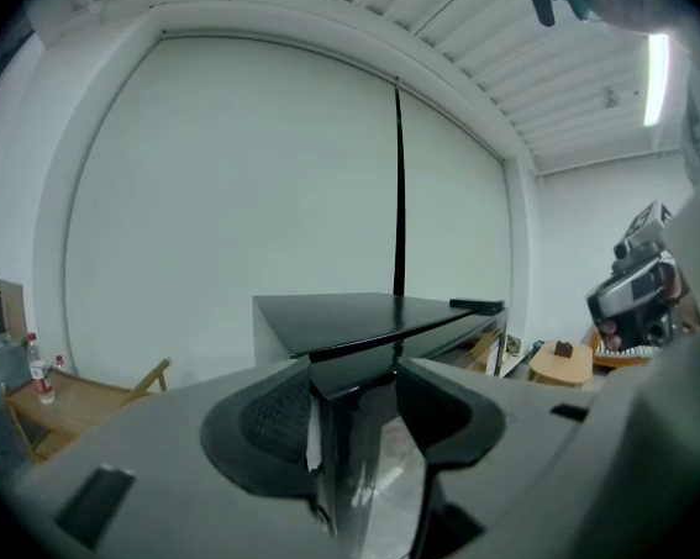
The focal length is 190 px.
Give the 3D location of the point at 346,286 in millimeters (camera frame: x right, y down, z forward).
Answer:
(-19, 38, 943)

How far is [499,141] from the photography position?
142.6 cm

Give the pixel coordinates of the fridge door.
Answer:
(354, 453)

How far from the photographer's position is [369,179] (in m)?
0.96

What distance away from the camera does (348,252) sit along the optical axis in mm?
936

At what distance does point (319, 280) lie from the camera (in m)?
0.88

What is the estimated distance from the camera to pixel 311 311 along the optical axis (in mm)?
285

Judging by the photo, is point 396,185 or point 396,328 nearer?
point 396,328

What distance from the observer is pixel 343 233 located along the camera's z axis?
36.17 inches

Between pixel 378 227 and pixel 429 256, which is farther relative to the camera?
pixel 429 256

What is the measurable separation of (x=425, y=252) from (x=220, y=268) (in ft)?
3.66

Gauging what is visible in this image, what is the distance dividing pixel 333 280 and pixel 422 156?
107.9cm

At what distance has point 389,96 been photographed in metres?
0.99

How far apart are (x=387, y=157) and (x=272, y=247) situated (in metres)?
0.87

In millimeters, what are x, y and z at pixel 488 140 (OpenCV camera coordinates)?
(1541, -1541, 1454)

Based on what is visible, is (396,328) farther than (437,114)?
No

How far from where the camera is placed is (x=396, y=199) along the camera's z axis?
105.3 cm

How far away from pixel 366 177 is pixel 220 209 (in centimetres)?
75.5
